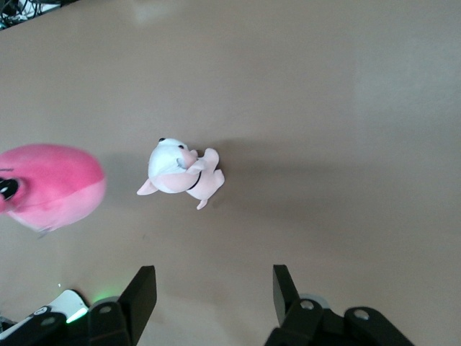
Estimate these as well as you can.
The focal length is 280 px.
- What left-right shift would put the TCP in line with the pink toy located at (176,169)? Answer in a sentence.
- The side-to-side move that centers the gripper on the pink toy located at (176,169) is 9.3 centimetres left.
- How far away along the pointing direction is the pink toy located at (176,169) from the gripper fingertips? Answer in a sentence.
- Along the gripper's pointing direction, the pink toy located at (176,169) lies ahead of the fingertips by 38.3 centimetres.
